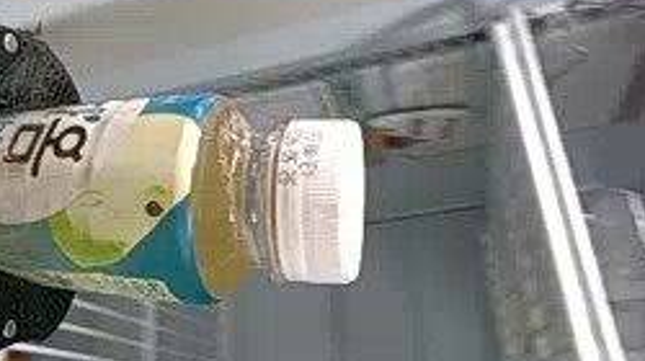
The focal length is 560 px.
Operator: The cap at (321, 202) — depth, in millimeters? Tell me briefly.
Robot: The depth of the cap at (321, 202) is 127 mm.
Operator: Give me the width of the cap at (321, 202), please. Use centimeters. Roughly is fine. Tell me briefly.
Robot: The physical width of the cap at (321, 202) comes out to 2 cm.
